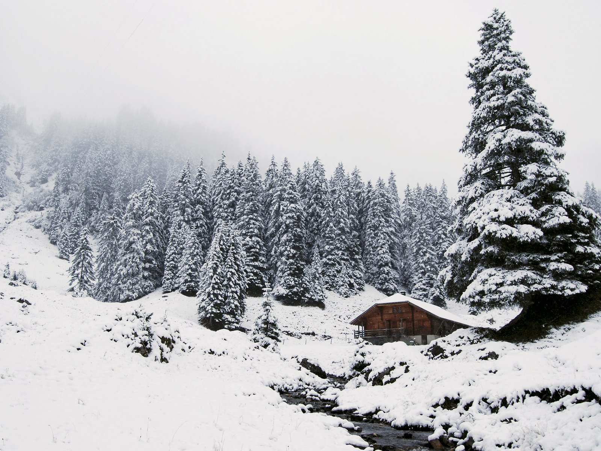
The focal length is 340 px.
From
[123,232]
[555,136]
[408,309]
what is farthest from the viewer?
[123,232]

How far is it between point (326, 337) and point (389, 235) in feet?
86.1

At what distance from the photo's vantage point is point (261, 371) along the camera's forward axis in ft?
61.0

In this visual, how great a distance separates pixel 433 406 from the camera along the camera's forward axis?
11.2m

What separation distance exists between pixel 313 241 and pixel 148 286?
27.2 m

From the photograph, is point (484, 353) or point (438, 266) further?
point (438, 266)

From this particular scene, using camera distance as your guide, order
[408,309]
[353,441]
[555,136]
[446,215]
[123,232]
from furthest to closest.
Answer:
1. [446,215]
2. [123,232]
3. [408,309]
4. [555,136]
5. [353,441]

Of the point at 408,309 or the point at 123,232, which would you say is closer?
the point at 408,309

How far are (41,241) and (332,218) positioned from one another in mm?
66774

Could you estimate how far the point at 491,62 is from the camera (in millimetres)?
18931

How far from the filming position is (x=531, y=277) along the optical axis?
15365 mm

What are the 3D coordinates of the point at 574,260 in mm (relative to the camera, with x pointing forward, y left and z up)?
(16049, -12676, -1611)

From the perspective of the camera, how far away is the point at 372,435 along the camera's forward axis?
394 inches

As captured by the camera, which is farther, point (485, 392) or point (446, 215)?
point (446, 215)

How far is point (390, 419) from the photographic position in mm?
11516

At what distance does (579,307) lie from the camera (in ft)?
53.1

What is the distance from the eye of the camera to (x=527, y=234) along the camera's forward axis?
51.5ft

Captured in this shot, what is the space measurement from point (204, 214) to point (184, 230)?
5.76 metres

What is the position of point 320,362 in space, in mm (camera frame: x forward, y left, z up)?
(27011, -1531, -10737)

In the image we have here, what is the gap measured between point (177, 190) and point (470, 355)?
53.7 m

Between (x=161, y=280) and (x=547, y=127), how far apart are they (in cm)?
5057

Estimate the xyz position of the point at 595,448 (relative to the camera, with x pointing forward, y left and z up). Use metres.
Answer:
(5.81, -4.95, -3.73)

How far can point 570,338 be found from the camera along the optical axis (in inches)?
583
